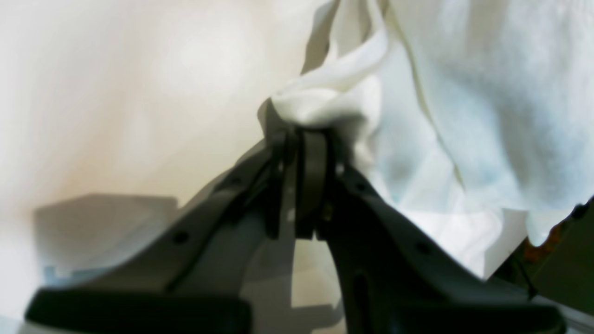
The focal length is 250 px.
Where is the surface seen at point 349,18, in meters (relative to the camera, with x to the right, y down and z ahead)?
(0.021, -0.068, 0.114)

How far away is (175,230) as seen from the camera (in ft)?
0.22

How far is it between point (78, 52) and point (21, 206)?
0.203 feet

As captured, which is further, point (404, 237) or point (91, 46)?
point (91, 46)

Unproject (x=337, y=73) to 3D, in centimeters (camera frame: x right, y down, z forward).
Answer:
(1.5, -4.1, 10.7)

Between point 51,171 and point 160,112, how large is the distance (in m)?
0.04

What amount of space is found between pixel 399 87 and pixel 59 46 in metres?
0.14

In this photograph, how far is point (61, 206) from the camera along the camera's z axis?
9.7 centimetres

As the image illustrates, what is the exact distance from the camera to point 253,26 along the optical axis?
108 mm

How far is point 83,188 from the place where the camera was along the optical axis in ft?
0.32

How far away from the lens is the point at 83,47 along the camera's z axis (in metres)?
0.09

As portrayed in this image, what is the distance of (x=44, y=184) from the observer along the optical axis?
0.09 m

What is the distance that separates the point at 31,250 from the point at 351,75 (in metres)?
0.15

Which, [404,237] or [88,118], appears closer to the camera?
[404,237]

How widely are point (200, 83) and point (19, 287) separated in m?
0.11

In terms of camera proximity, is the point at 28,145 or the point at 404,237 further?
the point at 28,145

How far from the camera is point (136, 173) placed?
10.3cm

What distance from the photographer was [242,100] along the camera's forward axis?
112 millimetres

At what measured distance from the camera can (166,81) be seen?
10.1 centimetres

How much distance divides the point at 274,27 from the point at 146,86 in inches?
2.30

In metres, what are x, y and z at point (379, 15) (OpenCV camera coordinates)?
(0.034, -0.069, 0.112)
